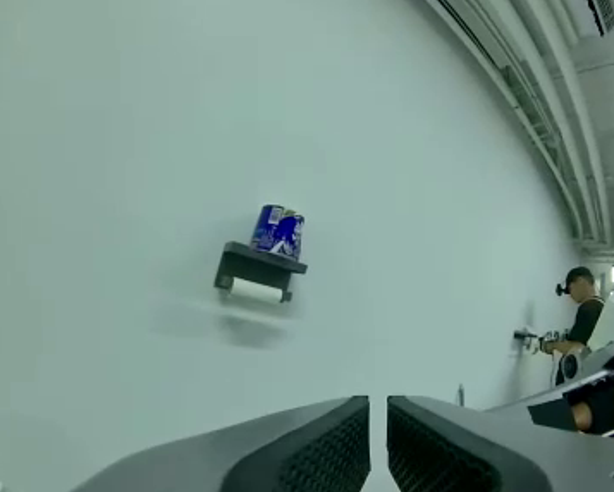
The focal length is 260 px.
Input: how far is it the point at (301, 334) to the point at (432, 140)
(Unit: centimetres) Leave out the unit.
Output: 89.7
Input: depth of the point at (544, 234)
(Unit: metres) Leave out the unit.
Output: 1.647
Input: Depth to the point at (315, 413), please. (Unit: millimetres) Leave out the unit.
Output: 86
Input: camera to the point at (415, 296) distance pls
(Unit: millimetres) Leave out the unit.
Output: 849
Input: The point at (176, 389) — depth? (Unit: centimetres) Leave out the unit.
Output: 51.9
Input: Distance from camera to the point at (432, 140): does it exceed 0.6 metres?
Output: yes
